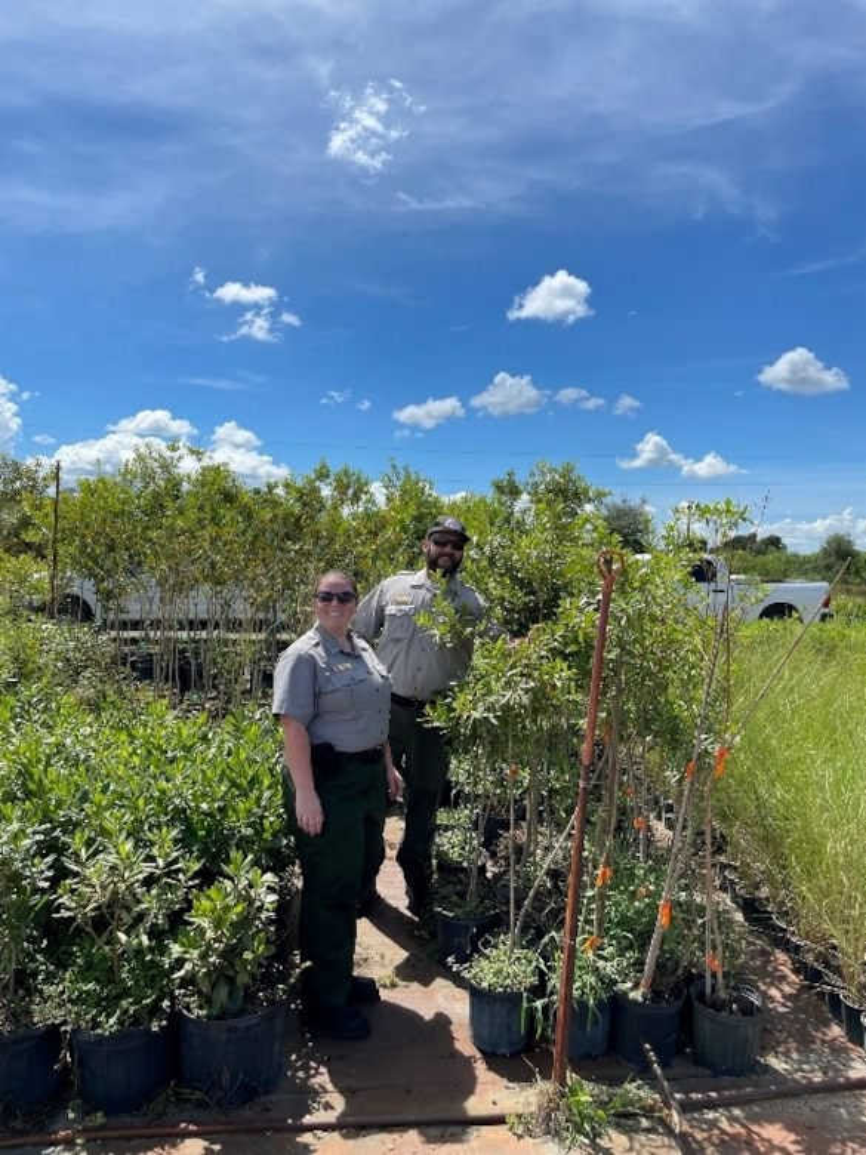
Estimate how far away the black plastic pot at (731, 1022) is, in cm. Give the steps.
Edge pixels: (738, 987), (738, 1077)
True size ≈ 31.6 cm
Size in pixels = 1077 − 987 = 90 px
Focal length ≈ 760 px
Distance = focal length × true size ÷ size in pixels = 760 × 31.6 ÷ 90 = 266.8 cm
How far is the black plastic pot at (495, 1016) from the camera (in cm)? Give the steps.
Edge pixels: (499, 991), (499, 1057)
True size ≈ 23.2 cm
Size in pixels = 1057 − 991 = 66 px
Distance = focal length × true size ÷ size in pixels = 760 × 23.2 ÷ 66 = 267.2 cm
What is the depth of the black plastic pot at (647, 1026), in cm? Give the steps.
Edge pixels: (641, 1000), (641, 1071)
True size ≈ 25.2 cm
Size in pixels = 1071 − 1000 = 71 px
Distance = focal length × true size ÷ size in pixels = 760 × 25.2 ÷ 71 = 269.7 cm
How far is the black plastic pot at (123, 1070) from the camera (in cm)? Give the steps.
Edge pixels: (72, 1064), (175, 1064)
True size ≈ 31.6 cm
Size in pixels = 175 − 72 = 103 px
Distance = focal length × true size ÷ size in pixels = 760 × 31.6 ÷ 103 = 233.2 cm
